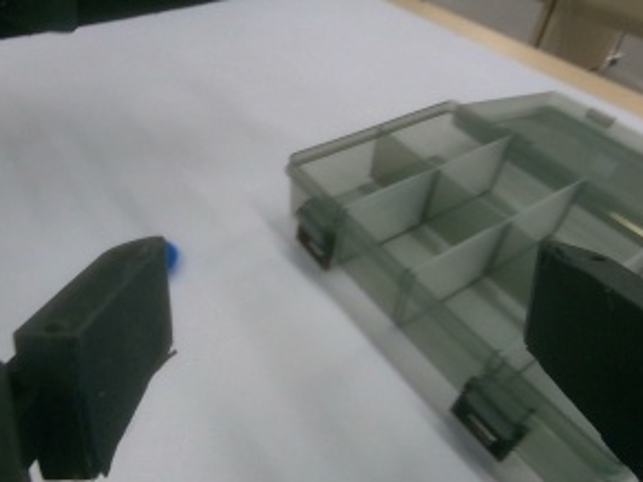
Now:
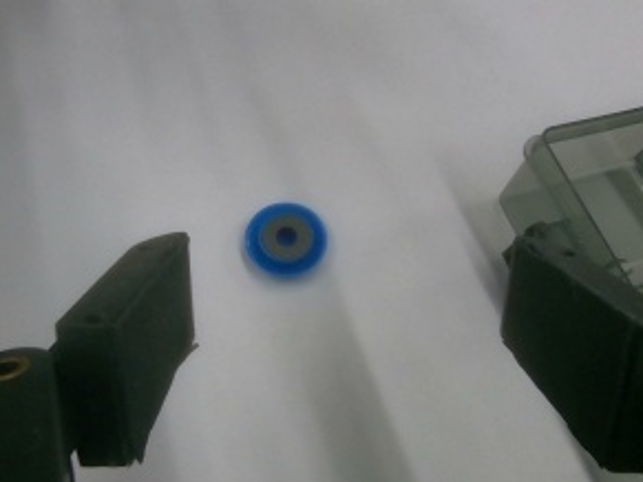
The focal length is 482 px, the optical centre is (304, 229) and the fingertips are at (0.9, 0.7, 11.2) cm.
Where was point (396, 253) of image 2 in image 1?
[229, 256]
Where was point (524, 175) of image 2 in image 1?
[296, 191]
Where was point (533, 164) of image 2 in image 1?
[297, 182]
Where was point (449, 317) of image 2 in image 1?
[271, 284]
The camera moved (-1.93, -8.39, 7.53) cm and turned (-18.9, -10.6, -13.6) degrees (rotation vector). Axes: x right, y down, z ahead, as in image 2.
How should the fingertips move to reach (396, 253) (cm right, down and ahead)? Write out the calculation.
Match in image 1: (229, 256)
Lens distortion: small
Without the rotation = (229, 256) rotated by (18.9, 10.6, 13.6) degrees = (333, 87)
Shift in y = 87 - 253 = -166 px
Pixels from centre = 87 - 229 = -142 px
Depth = (focal length × move down - pixels from centre × move ahead) / shift = (482 × (-8.39) - (-142) × 7.53) / (-166) = (-4043.98 - (-1069.26)) / (-166) = -2974.72 / (-166) = 17.9 cm
Right of the camera = (x - centre x) × depth / focal length = (396 - 304) × 17.9 / 482 = 3.4 cm
Down from the camera = (y - centre y) × depth / focal length = (253 - 229) × 17.9 / 482 = 0.9 cm
From the fingertips = (right, down, depth) - fingertips = (3.4, 0.9, 17.9) - (0.9, 0.7, 11.2) = (2.5, 0.2, 6.7) cm
Would the fingertips close on that exact spot? no
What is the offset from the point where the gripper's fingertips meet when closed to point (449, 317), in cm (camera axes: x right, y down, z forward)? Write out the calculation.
Match in image 1: (271, 284)
Lens distortion: small
Without the rotation = (271, 284) rotated by (18.9, 10.6, 13.6) degrees = (368, 125)
Shift in y = 125 - 317 = -192 px
Pixels from centre = 125 - 229 = -104 px
Depth = (focal length × move down - pixels from centre × move ahead) / shift = (482 × (-8.39) - (-104) × 7.53) / (-192) = (-4043.98 - (-783.12)) / (-192) = -3260.86 / (-192) = 17.0 cm
Right of the camera = (x - centre x) × depth / focal length = (449 - 304) × 17.0 / 482 = 5.1 cm
Down from the camera = (y - centre y) × depth / focal length = (317 - 229) × 17.0 / 482 = 3.1 cm
From the fingertips = (right, down, depth) - fingertips = (5.1, 3.1, 17.0) - (0.9, 0.7, 11.2) = (4.2, 2.4, 5.8) cm
Would the fingertips close on that exact spot? no
